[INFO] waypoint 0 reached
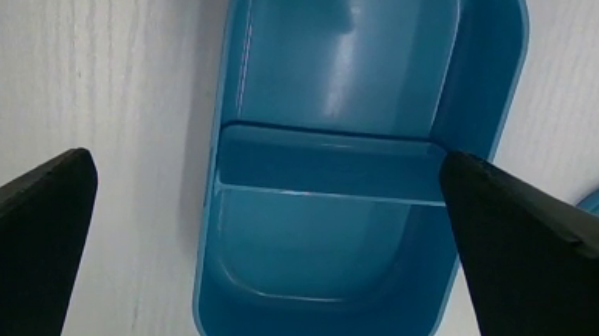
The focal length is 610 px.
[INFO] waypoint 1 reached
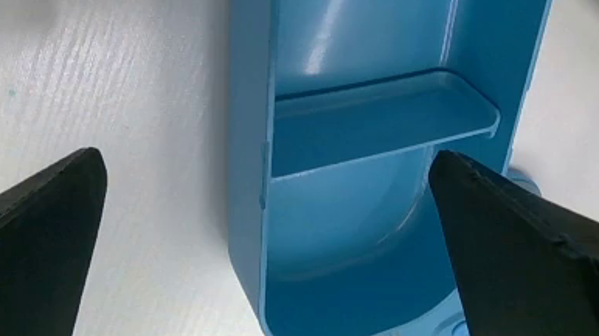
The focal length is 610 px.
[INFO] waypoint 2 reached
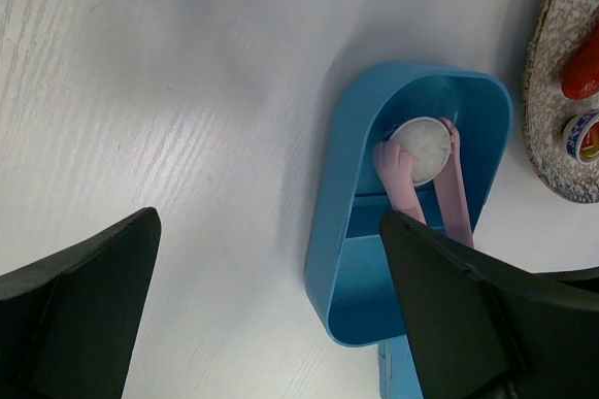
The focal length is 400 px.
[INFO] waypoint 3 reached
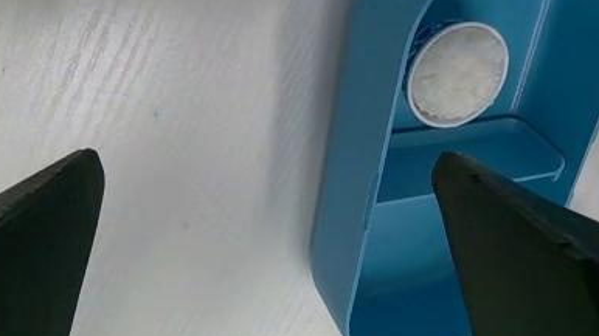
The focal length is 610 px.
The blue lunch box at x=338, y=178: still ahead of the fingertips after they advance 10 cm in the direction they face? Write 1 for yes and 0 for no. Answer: 0
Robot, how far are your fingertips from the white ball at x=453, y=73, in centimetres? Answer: 9.8
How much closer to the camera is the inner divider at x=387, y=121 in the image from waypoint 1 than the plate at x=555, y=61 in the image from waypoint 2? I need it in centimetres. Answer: 4.9
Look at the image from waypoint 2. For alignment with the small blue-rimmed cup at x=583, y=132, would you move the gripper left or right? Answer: right
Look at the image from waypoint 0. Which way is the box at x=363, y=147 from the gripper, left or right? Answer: right
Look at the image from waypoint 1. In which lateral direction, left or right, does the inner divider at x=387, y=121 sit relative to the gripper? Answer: right
